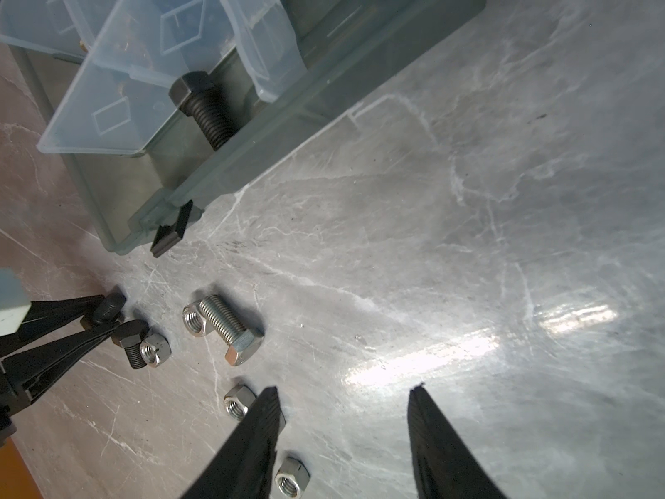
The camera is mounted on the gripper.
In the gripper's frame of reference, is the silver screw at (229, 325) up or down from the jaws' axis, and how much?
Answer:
4.9 cm down.
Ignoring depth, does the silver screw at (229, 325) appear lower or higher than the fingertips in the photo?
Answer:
Higher.
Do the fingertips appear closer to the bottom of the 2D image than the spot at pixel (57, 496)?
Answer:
No.
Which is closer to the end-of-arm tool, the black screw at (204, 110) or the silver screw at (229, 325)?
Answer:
The silver screw.
